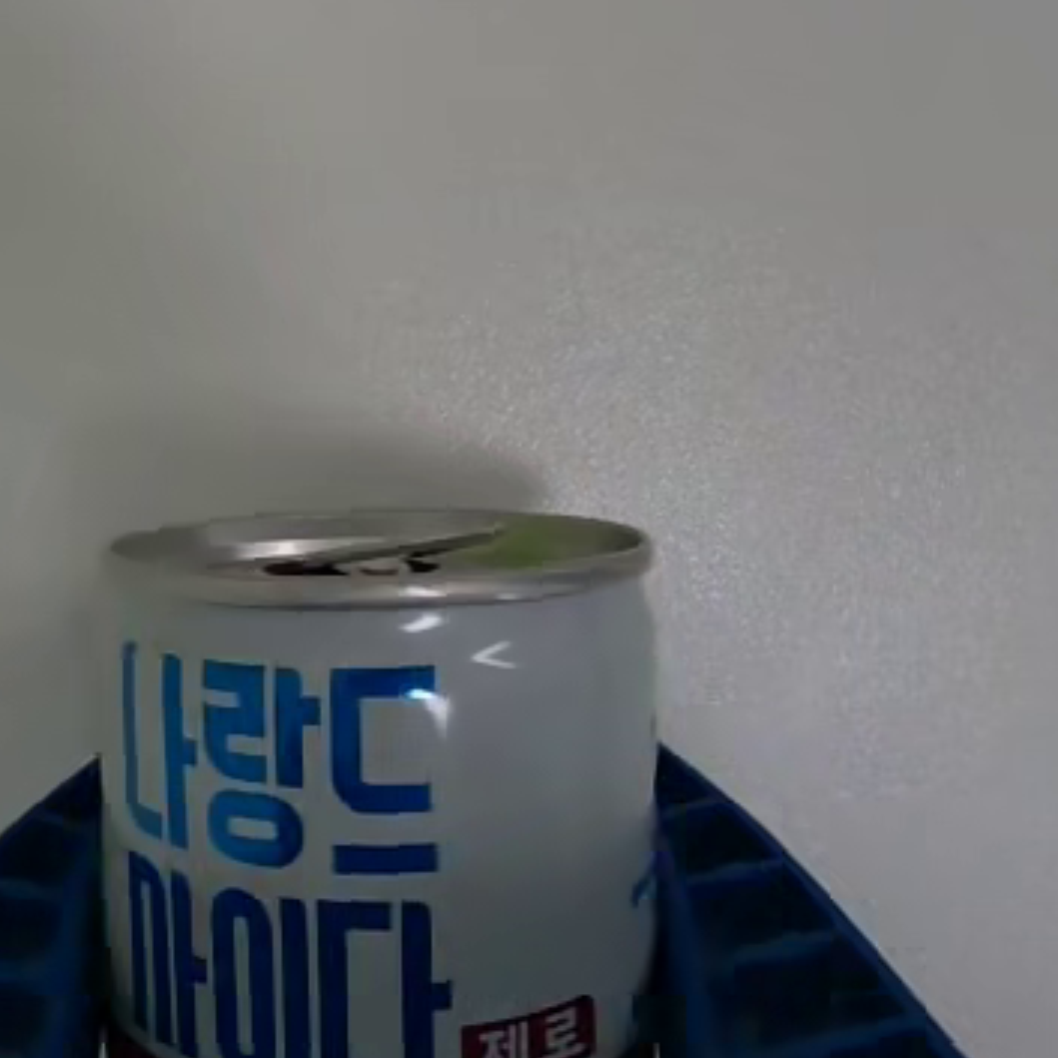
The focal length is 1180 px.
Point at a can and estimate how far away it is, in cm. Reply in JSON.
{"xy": [382, 876], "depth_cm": 8.8}
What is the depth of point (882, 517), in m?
0.132
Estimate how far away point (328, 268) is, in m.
0.135
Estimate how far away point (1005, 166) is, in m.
0.131
